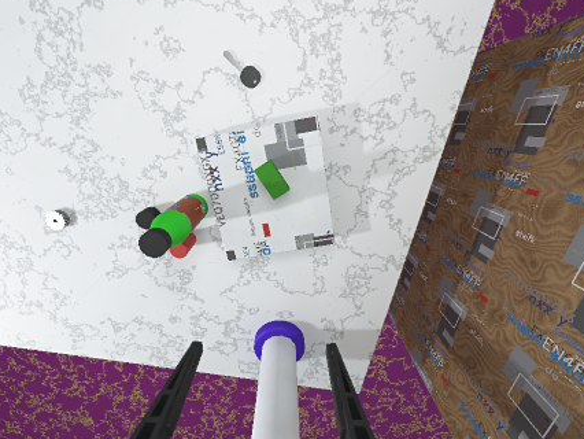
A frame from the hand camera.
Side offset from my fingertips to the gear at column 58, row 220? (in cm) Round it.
Something like 34 centimeters to the left.
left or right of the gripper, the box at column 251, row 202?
Should be left.
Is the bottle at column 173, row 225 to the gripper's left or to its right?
Confirmed: left.
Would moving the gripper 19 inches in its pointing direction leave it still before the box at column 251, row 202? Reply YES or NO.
NO
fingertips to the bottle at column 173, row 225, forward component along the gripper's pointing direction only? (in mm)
Roughly 176 millimeters ahead of the tips.
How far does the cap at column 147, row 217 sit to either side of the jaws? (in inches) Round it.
8 inches to the left, roughly.
